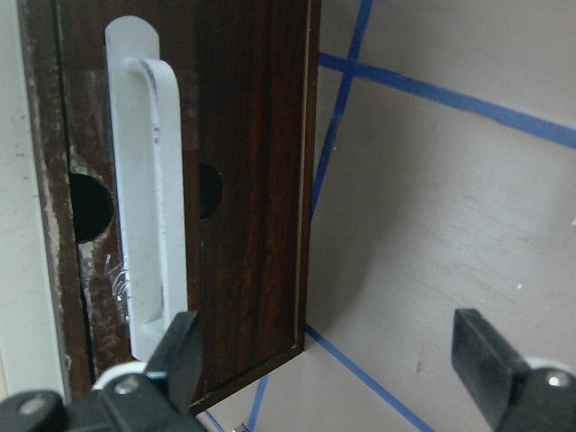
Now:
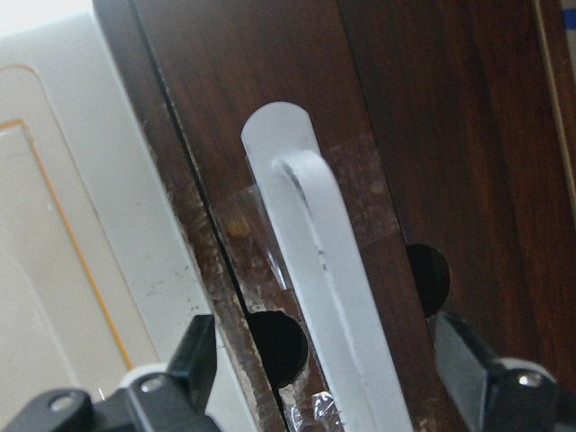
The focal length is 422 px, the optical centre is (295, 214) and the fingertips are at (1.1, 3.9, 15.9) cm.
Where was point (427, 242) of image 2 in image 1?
[214, 165]
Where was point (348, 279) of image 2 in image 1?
[171, 154]
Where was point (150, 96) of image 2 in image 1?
out of view
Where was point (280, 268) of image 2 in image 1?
[107, 144]
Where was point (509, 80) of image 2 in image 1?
[283, 80]
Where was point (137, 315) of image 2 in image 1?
out of view
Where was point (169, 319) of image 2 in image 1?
out of view
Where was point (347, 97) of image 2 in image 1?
[186, 40]
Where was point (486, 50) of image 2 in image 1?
[275, 54]
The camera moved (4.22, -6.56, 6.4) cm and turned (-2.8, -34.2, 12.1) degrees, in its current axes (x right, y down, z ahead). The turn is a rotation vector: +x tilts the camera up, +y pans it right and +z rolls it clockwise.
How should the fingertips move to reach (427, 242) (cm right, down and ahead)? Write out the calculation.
Same point in image 1: (214, 165)
Lens distortion: small
With the camera's turn undone = (214, 165) rotated by (2.8, 34.2, -12.1) degrees = (463, 131)
Disparity in y = 131 − 242 = -111 px
Pixels from centre = 131 − 214 = -83 px
Depth = (focal length × move down − pixels from centre × move ahead) ÷ disparity = (422 × (-6.56) − (-83) × 6.4) ÷ (-111) = (-2768.32 − (-531.2)) ÷ (-111) = -2237.12 ÷ (-111) = 20.2 cm
Right of the camera = (x − centre x) × depth ÷ focal length = (427 − 295) × 20.2 ÷ 422 = 6.3 cm
Down from the camera = (y − centre y) × depth ÷ focal length = (242 − 214) × 20.2 ÷ 422 = 1.3 cm
From the fingertips = (right, down, depth) − fingertips = (6.3, 1.3, 20.2) − (1.1, 3.9, 15.9) = (5.2, -2.6, 4.3) cm
Would the fingertips close on that exact spot? no
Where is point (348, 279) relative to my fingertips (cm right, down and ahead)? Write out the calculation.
Same point in image 1: (171, 154)
Lens distortion: small
With the camera's turn undone = (171, 154) rotated by (2.8, 34.2, -12.1) degrees = (416, 133)
Disparity in y = 133 − 279 = -146 px
Pixels from centre = 133 − 214 = -81 px
Depth = (focal length × move down − pixels from centre × move ahead) ÷ disparity = (422 × (-6.56) − (-81) × 6.4) ÷ (-146) = (-2768.32 − (-518.4)) ÷ (-146) = -2249.92 ÷ (-146) = 15.4 cm
Right of the camera = (x − centre x) × depth ÷ focal length = (348 − 295) × 15.4 ÷ 422 = 1.9 cm
Down from the camera = (y − centre y) × depth ÷ focal length = (279 − 214) × 15.4 ÷ 422 = 2.4 cm
From the fingertips = (right, down, depth) − fingertips = (1.9, 2.4, 15.4) − (1.1, 3.9, 15.9) = (0.8, -1.5, -0.5) cm
Would the fingertips close on that exact spot? maybe
